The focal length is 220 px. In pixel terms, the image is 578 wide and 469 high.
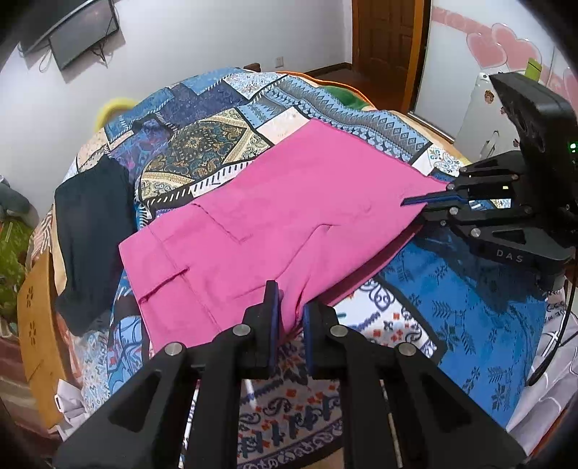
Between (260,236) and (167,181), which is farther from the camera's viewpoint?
(167,181)

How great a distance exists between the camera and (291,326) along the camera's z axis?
11.6 centimetres

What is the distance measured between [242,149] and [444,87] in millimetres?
1233

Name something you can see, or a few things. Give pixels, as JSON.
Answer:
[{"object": "white appliance", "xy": [484, 112]}, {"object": "dark garment", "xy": [90, 231]}]

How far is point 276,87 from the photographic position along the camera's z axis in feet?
1.491

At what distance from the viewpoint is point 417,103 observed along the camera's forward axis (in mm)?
1051

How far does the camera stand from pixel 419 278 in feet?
0.456

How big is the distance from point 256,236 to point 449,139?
1.377 m

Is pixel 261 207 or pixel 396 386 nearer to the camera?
pixel 396 386

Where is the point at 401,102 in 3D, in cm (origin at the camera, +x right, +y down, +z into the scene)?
(88.3, -102.5, 138.4)

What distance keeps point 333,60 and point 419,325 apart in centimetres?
242.5

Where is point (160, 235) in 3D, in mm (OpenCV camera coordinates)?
(-124, 4, 188)

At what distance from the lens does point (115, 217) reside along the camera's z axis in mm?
264

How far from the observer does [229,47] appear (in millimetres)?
1092

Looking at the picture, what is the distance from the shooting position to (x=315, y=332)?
80 mm

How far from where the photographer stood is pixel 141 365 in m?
0.113

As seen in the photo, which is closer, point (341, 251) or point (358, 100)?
point (341, 251)

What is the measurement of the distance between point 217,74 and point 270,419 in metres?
0.769
